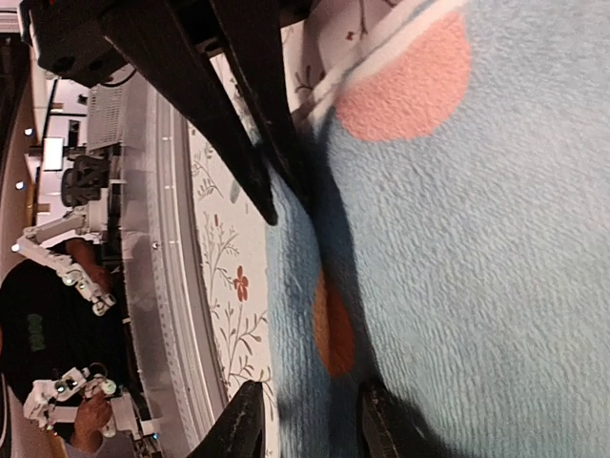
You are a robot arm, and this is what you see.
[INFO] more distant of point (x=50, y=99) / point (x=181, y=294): Point (x=50, y=99)
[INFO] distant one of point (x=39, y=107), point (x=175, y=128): Point (x=39, y=107)
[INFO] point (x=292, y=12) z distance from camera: 116 millimetres
